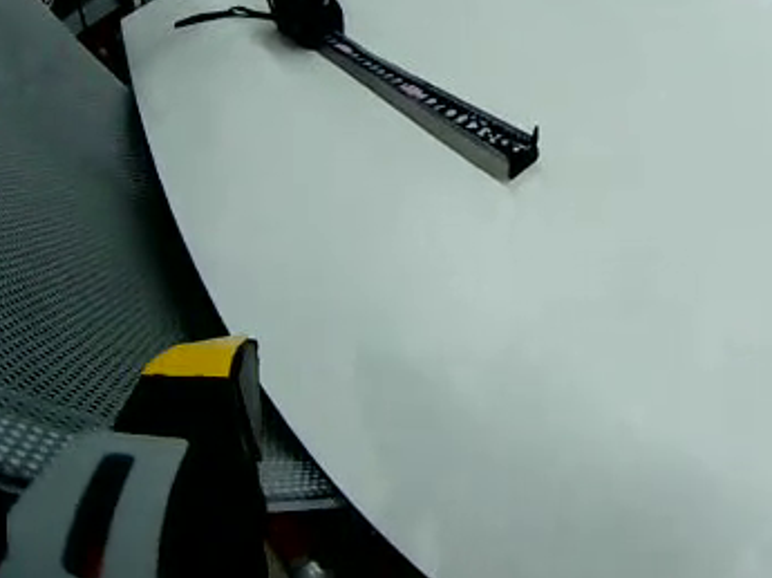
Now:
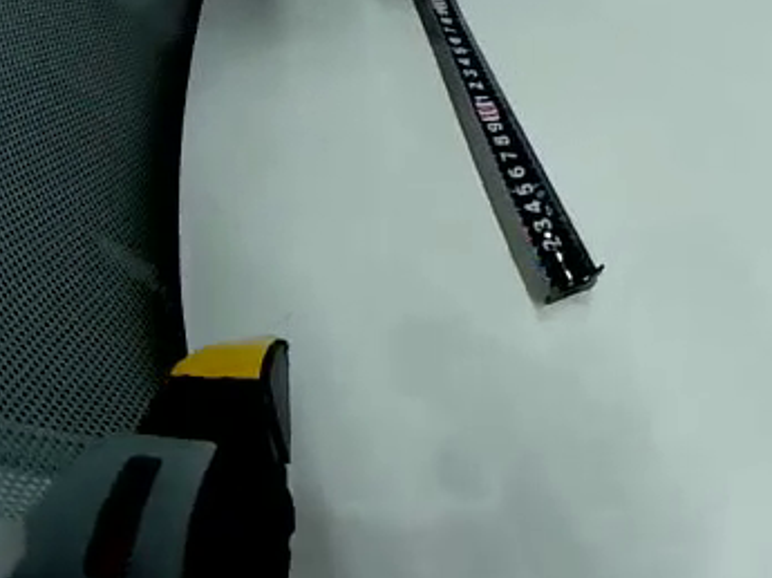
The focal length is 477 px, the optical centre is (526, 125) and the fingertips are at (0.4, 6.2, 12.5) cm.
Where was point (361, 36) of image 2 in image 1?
[290, 89]
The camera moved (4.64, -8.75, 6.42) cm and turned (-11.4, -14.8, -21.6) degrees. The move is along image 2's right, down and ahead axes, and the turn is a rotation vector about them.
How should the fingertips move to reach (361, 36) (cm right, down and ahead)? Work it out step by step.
Match in image 1: (290, 89)
Lens distortion: too large to triangulate
Depth ≈ 28.9 cm
Right of the camera ≈ -10.6 cm
Down from the camera ≈ -5.7 cm
Offset = (right, down, depth) - fingertips = (-10.6, -5.7, 28.9) - (0.4, 6.2, 12.5) = (-11.0, -11.9, 16.4) cm
If I closed now, would that point be between the fingertips? no
